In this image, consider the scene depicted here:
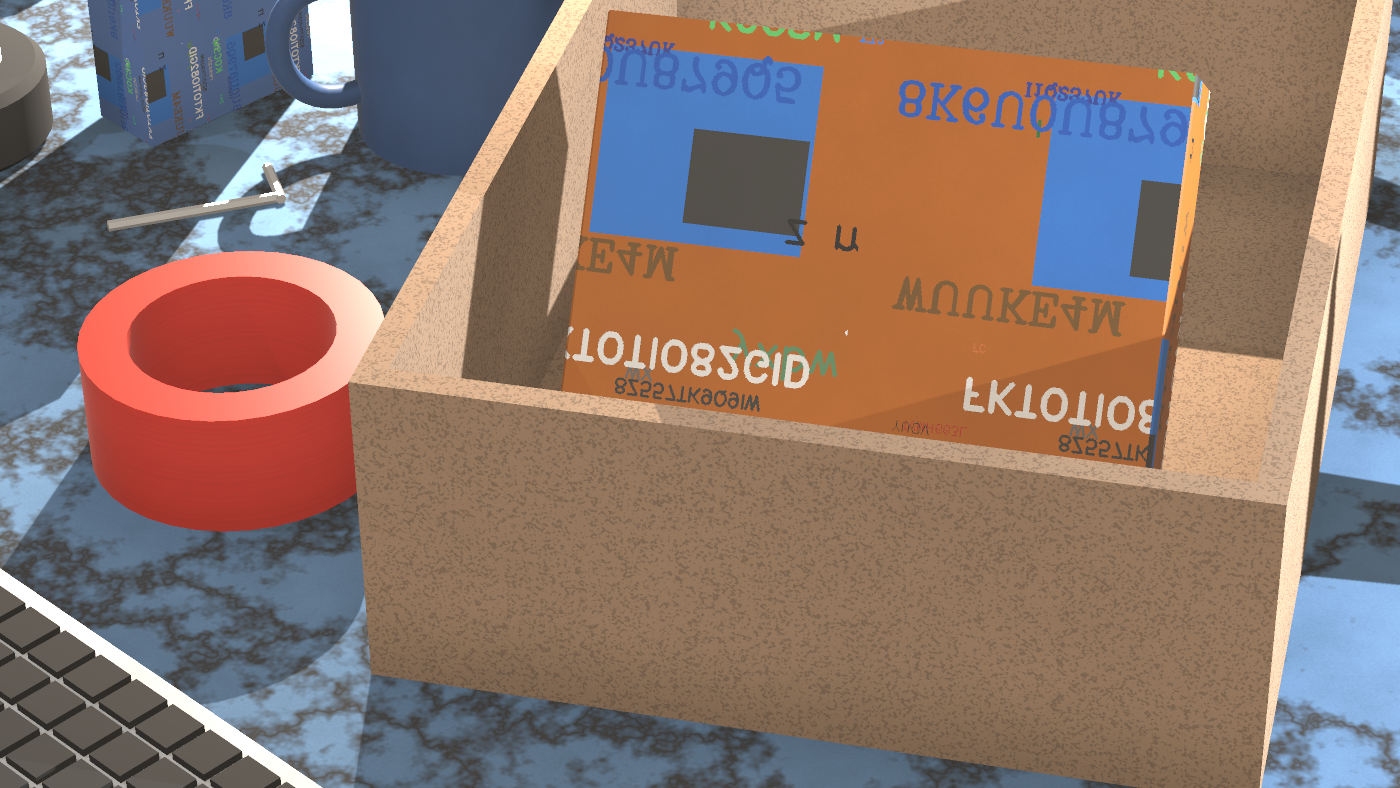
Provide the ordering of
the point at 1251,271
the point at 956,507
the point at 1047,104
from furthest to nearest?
the point at 1251,271 > the point at 1047,104 > the point at 956,507

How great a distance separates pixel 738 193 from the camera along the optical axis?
1.269 m

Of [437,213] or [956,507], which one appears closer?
[956,507]

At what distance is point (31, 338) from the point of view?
1438 mm

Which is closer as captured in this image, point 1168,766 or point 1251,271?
point 1168,766

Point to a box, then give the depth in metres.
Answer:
(887, 236), 1.259 metres

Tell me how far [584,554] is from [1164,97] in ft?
0.804

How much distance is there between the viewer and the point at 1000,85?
1.252m

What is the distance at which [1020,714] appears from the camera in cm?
120.8

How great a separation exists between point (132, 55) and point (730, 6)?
0.247 meters

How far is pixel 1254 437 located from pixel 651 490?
0.922ft

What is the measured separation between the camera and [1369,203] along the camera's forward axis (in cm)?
150.7

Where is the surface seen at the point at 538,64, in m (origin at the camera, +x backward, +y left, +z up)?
(-1.366, 0.059, 0.120)

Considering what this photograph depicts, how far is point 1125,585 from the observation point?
1.169 metres

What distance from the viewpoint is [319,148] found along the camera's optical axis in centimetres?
155.2

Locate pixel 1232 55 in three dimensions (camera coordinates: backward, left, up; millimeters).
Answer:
(-1498, -213, 136)

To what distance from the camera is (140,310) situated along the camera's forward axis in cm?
136.5

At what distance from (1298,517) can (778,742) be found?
0.187 metres
